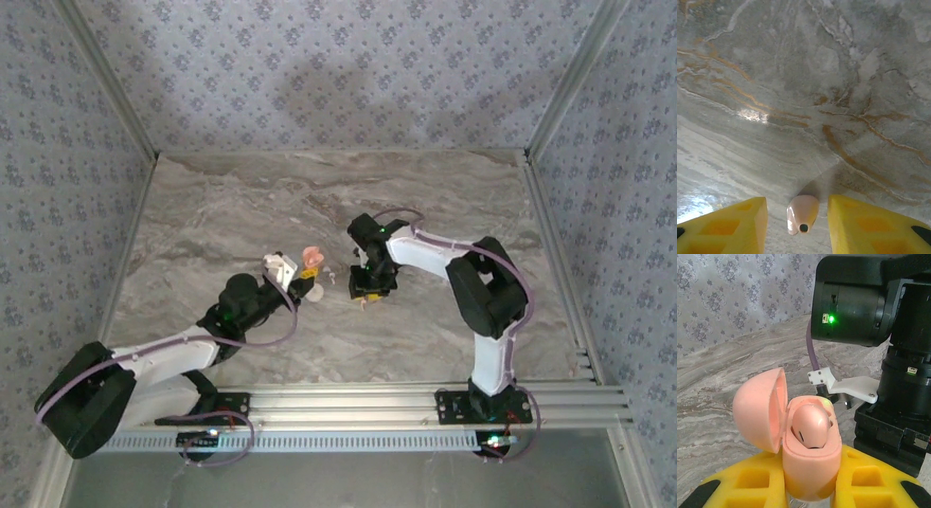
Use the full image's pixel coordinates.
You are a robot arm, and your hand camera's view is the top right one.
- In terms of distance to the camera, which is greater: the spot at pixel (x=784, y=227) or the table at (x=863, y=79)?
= spot at pixel (x=784, y=227)
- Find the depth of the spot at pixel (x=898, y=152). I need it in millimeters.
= 80
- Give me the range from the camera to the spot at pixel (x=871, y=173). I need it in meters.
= 0.087
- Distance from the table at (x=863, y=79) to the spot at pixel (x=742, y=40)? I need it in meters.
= 0.045
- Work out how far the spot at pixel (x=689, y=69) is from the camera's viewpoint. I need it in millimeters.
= 83
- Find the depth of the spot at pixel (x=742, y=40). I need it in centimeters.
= 7.2
